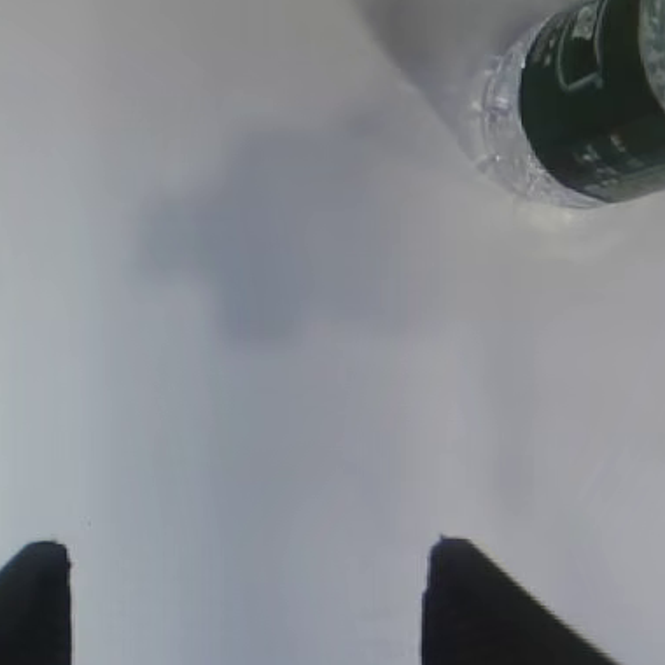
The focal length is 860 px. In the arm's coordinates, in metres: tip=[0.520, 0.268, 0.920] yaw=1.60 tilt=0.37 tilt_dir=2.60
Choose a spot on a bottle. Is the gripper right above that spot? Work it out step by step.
Bottle: at (655, 88)
Going straight down, the gripper lands at: (149, 461)
Offset right in the picture ~ 0.101 m
Offset up in the picture ~ 0.090 m
Picture right, in the arm's axes = (cos(yaw), sin(yaw)) = (cos(1.60), sin(1.60)) = (-0.029, 1.000)
Picture up, in the arm's axes = (-sin(yaw), cos(yaw)) = (-1.000, -0.029)
Move = offset right * picture right + offset up * picture up = 0.101 * (-0.029, 1.000) + 0.090 * (-1.000, -0.029) = (-0.093, 0.098) m
Goal = tip + move = (0.520, 0.268) + (-0.093, 0.098) = (0.427, 0.366) m
Length of the move = sqrt((-0.093)**2 + 0.098**2) = 0.135 m
Lined up (within 0.02 m)? 0.135 >= 0.02, so no
